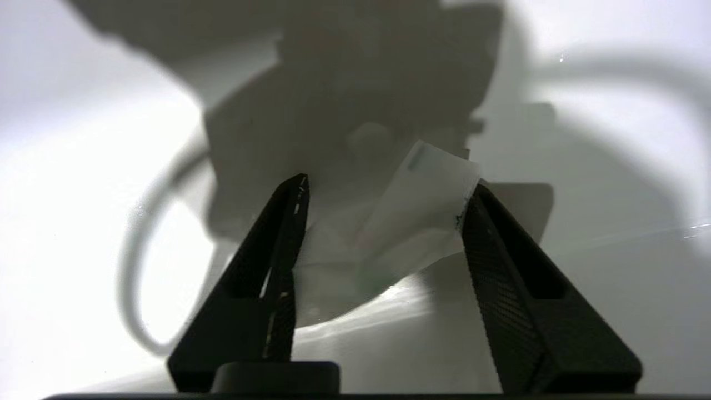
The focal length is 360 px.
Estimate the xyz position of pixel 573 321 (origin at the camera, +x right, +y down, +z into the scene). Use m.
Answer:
(0.040, 0.023, 0.067)

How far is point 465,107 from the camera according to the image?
0.117 metres

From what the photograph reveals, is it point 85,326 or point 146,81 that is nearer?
point 146,81

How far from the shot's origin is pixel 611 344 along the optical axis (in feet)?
0.209

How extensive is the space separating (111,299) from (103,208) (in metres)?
0.044

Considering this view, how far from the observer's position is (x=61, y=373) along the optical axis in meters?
0.165

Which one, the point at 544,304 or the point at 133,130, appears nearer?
the point at 544,304

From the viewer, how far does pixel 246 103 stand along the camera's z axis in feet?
0.373

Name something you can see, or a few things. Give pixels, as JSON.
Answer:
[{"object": "clear-and-white plastic packet", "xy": [421, 216]}]

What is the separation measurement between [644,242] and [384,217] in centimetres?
10.7

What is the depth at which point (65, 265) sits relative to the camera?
5.45 inches

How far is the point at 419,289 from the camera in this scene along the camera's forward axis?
0.496ft

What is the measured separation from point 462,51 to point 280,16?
54 millimetres

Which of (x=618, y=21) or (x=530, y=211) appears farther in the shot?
(x=530, y=211)

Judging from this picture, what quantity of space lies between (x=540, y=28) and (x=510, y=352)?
0.088 meters

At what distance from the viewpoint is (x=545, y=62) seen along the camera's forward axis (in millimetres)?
109

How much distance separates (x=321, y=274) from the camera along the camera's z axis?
0.122m

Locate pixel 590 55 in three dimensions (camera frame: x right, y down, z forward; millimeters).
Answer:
(69, -42, 108)
